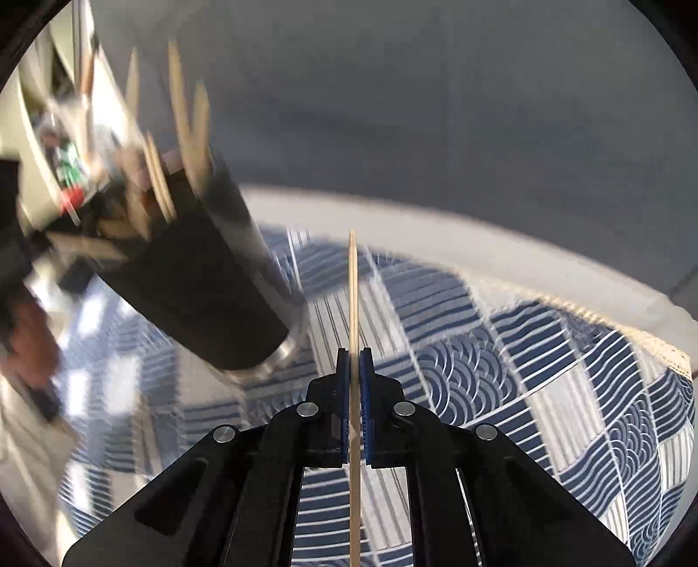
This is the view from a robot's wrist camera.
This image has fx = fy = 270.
What distance separates the spot at (385,320) from the camera?

I'd estimate 0.209 m.

Distance of the patterned cloth seen at (545,349) from the lens?

I'd say 0.166 m.

Camera distance of the spot at (226,192)?

I'd say 0.120 m.

Tell me by how much the spot at (239,410) is farther from the camera than the spot at (325,509).

Just about 0.049 m.

Depth of the spot at (295,172) from the viewer?

The camera is 0.332 m from the spot at (295,172).

